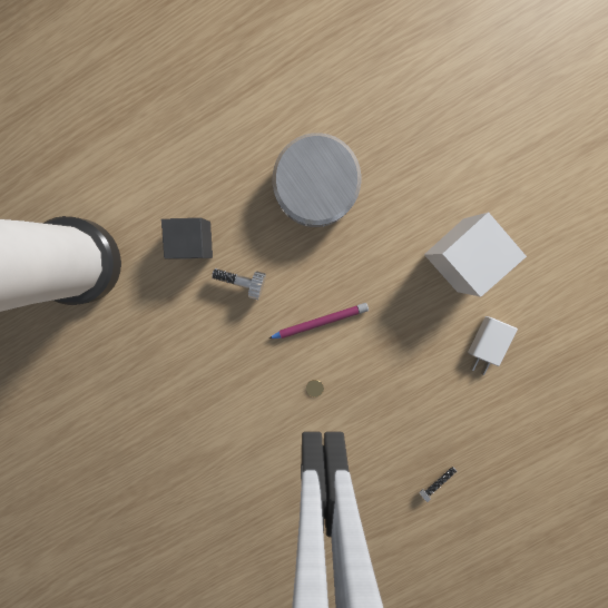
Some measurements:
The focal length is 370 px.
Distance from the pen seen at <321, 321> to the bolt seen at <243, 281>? 91 mm.
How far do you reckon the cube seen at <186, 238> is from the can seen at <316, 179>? 136 mm.
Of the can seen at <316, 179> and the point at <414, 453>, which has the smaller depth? The can seen at <316, 179>.
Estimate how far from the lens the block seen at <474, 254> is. 342 mm.
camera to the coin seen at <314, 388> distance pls 411 mm.
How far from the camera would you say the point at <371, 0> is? 367 mm.
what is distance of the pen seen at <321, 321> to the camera 395 mm.
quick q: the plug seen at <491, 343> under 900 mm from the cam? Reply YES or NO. YES.
